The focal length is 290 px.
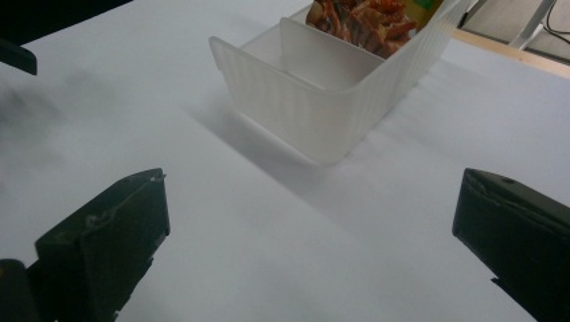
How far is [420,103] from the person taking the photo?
0.292 m

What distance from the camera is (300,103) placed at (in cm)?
19.8

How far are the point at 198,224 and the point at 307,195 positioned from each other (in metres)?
0.090

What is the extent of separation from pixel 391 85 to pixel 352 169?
7.5 centimetres

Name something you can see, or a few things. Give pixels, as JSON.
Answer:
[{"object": "clear plastic bin", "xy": [330, 101]}]

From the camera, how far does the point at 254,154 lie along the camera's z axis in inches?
10.52

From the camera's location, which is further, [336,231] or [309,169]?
[309,169]

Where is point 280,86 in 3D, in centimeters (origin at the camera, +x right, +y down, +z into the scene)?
(-0.3, -5.1, 20.1)

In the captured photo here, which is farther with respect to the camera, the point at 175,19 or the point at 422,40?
the point at 175,19

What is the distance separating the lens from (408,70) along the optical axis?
9.60 inches

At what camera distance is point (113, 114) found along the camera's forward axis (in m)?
0.312

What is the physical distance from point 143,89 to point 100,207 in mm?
310

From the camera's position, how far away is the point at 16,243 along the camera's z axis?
0.230 m

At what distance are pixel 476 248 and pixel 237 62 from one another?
192mm

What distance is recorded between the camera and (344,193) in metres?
0.238

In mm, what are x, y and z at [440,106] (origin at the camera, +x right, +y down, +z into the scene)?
(155, -54, 289)

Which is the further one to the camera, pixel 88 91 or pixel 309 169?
pixel 88 91

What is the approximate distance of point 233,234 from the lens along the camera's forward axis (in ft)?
0.732
